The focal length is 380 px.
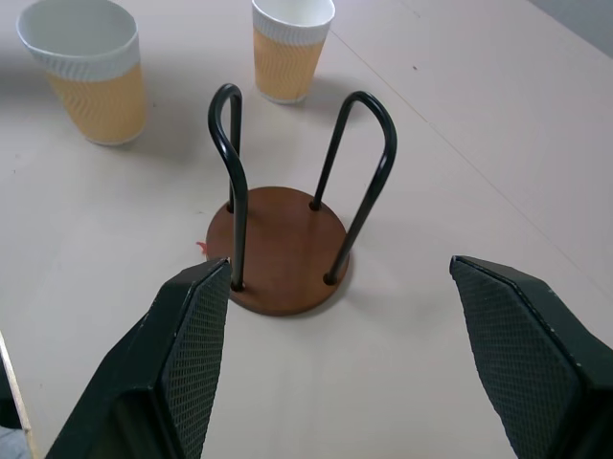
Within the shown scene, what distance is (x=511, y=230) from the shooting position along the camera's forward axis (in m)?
0.333

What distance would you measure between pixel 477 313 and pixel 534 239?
295mm

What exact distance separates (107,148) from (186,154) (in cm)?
6.2

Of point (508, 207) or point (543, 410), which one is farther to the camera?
point (508, 207)

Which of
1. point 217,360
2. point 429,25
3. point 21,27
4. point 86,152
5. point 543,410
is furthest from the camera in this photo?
point 429,25

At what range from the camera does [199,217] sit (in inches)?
11.18

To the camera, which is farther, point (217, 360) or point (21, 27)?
point (21, 27)

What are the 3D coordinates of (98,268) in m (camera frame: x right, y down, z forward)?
(-0.136, 0.026, 0.253)

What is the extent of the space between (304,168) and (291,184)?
2.2 centimetres

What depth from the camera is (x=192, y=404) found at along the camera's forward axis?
69 mm

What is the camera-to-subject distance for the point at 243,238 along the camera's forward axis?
20.0 centimetres

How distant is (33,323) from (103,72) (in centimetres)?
16.7

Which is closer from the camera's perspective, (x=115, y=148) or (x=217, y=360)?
(x=217, y=360)

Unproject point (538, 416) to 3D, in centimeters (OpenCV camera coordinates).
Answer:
(4.2, 3.3, 6.7)

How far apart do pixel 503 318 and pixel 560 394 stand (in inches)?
0.73

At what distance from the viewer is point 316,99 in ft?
1.252

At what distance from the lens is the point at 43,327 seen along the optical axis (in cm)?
23.0

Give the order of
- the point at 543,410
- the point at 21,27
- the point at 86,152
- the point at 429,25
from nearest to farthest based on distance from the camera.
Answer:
1. the point at 543,410
2. the point at 21,27
3. the point at 86,152
4. the point at 429,25

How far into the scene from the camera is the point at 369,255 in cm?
28.9

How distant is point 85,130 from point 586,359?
1.068ft

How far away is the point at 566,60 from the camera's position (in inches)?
20.54

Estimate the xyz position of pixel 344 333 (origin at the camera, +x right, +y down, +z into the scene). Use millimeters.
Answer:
(29, 70, 255)

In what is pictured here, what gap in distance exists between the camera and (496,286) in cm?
8.1
